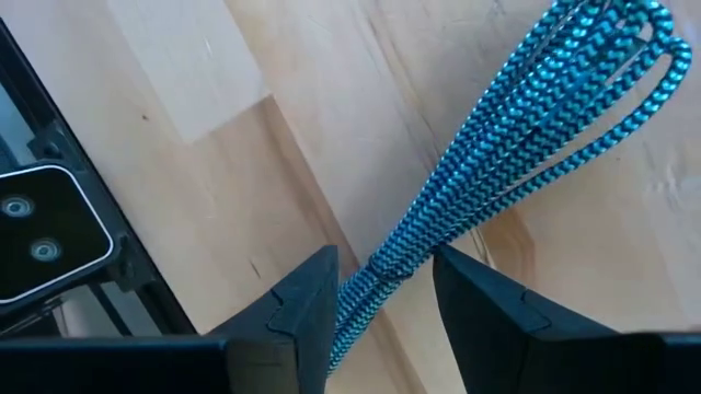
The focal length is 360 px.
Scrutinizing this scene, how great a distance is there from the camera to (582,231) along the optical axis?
0.108 meters

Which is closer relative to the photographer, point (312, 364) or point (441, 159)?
point (312, 364)

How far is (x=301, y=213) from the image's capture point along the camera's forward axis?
0.136 meters

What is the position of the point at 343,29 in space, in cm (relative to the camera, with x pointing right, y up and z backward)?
(-0.4, 5.3, -11.1)

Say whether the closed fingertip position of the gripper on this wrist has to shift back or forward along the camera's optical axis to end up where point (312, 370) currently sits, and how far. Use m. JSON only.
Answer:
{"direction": "back", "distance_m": 0.037}

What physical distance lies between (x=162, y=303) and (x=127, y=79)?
10.5cm

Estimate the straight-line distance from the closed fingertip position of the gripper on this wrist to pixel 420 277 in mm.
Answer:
26

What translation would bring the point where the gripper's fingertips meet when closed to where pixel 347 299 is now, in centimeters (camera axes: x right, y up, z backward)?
(-1.4, -1.7, -1.5)

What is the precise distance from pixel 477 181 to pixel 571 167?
0.025 m

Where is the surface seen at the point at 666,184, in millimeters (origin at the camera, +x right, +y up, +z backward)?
(87, 4, -98)

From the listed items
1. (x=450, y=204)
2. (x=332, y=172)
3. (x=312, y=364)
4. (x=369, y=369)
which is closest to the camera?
(x=312, y=364)

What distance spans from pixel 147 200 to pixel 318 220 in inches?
3.23

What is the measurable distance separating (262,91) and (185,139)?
4.1cm

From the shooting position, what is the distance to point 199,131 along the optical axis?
13.8cm

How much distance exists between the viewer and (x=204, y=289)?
16.3 cm

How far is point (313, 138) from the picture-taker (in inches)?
4.91

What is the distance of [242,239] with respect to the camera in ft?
0.485

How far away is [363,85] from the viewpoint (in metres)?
0.114

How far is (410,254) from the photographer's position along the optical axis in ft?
0.369

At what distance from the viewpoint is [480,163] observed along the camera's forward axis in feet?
0.318

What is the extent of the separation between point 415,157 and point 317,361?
6.9 cm

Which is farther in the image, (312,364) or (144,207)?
(144,207)

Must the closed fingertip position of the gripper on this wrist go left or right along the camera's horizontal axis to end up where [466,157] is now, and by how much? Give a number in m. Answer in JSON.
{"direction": "right", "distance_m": 0.020}

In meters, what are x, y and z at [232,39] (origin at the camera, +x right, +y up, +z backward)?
(-0.043, 0.055, -0.122)

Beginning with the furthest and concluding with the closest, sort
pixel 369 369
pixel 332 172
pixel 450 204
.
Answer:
pixel 369 369 > pixel 332 172 > pixel 450 204

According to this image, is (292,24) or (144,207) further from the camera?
(144,207)
